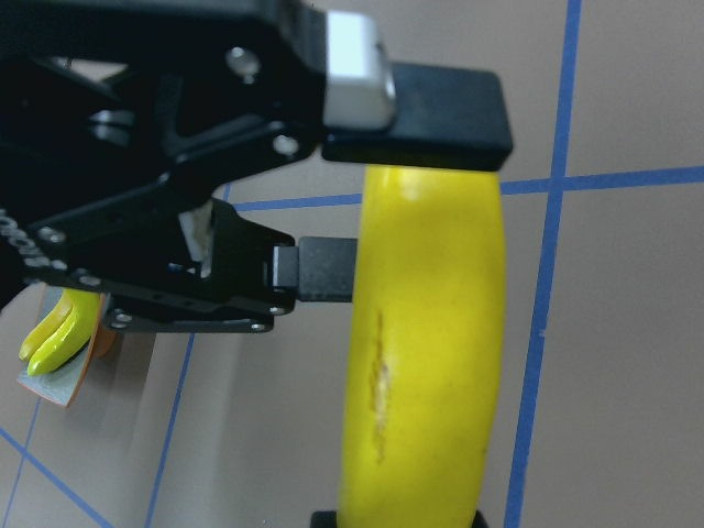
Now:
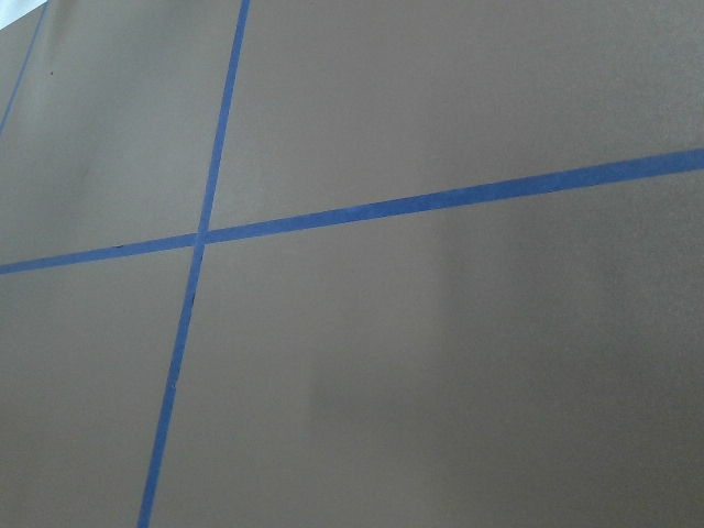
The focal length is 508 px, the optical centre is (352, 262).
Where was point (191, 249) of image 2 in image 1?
[543, 195]
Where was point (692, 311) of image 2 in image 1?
out of view
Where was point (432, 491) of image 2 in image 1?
out of view
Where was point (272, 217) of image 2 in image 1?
[662, 165]
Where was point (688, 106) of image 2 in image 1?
out of view
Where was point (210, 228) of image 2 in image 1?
[568, 173]
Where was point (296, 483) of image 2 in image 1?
out of view
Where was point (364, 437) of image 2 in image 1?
out of view
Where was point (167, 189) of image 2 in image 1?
hidden
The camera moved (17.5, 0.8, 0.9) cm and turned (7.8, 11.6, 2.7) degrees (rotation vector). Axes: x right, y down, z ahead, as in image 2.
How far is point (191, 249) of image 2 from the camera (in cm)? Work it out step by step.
Match in image 1: (543, 195)
Lens distortion: small
With the camera's turn undone = (543, 195) rotated by (-7.8, -11.6, -2.7) degrees = (430, 260)
Disparity in x = 430 - 191 = 239 px
Pixels from centre = 430 - 352 = 78 px
Depth = (focal length * move right - pixels from centre * move ahead) / disparity = (508 * 17.5 - 78 * 0.9) / 239 = (8890 - 70.2) / 239 = 8819.8 / 239 = 36.9 cm
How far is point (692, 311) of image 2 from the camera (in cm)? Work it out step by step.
Match in image 1: out of view, so can't triangulate
Depth ≈ 20.2 cm
